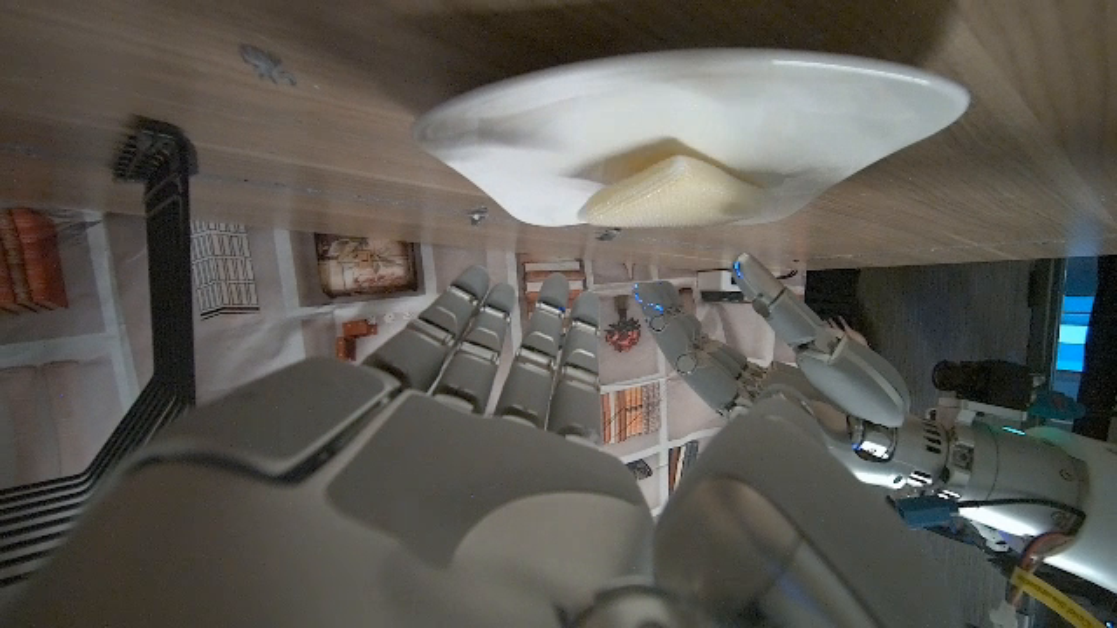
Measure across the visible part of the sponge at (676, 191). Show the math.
True size ≈ 9.4 cm
Endpoints: (595, 193), (759, 189)
Size in pixels = √((759 - 595)² + (193 - 189)²) = 164 px
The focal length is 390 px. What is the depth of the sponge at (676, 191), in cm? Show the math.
Distance = focal length × true size / size in pixels = 390 × 9.4 / 164 = 22.4 cm
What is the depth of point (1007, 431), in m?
0.229
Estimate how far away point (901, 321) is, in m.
1.721
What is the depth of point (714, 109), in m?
0.147
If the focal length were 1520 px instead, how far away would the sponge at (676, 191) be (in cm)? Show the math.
Distance = focal length × true size / size in pixels = 1520 × 9.4 / 164 = 87.1 cm
